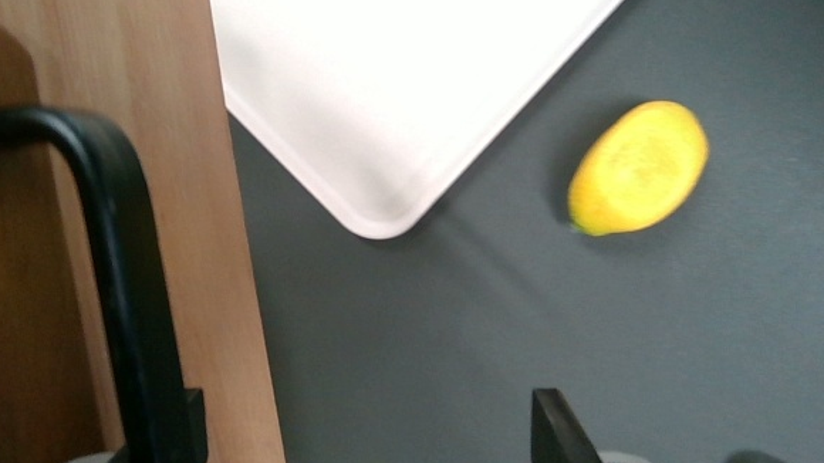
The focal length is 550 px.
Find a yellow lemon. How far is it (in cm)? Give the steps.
Location: (640, 171)
Opposite edges: (581, 230), (694, 116)
Apparent span = sqrt((694 - 581)^2 + (230 - 116)^2) = 161 px
Physical span ≈ 8.4 cm
Depth = focal length * physical span / apparent span = 550 * 8.4 / 161 = 28.7 cm
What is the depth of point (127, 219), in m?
0.107
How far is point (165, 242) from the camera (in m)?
0.170
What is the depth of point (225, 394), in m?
0.189
